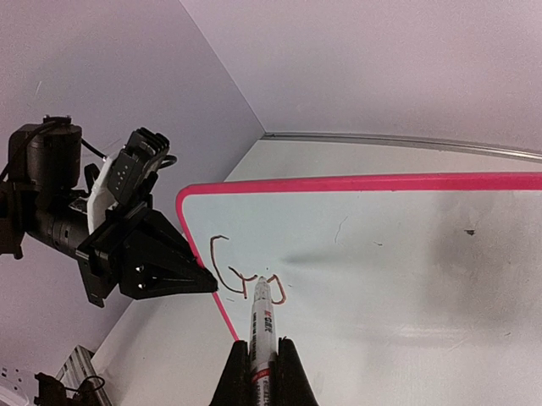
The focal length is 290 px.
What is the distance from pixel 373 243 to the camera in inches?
5.07

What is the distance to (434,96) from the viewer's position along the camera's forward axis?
0.423m

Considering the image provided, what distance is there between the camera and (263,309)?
0.118 meters

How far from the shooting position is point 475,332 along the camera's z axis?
114 millimetres

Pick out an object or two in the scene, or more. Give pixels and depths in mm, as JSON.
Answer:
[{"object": "white marker", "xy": [262, 317], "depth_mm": 110}]

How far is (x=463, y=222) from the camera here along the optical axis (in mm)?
99

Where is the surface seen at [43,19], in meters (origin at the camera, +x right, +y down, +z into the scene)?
(-0.426, -0.356, 0.369)

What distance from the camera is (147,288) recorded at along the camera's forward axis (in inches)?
9.04

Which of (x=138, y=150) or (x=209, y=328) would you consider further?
(x=209, y=328)

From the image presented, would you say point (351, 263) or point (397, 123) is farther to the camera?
point (397, 123)

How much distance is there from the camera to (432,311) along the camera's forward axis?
0.125m

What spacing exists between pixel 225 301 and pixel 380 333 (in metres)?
0.130

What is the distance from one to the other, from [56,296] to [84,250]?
459mm

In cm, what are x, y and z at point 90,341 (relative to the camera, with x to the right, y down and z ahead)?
(-41.0, 32.3, 54.8)

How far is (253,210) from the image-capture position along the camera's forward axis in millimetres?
165

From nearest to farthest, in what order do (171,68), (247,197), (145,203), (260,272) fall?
1. (247,197)
2. (260,272)
3. (145,203)
4. (171,68)

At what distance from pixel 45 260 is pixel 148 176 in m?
0.463

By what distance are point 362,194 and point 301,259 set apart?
0.188ft
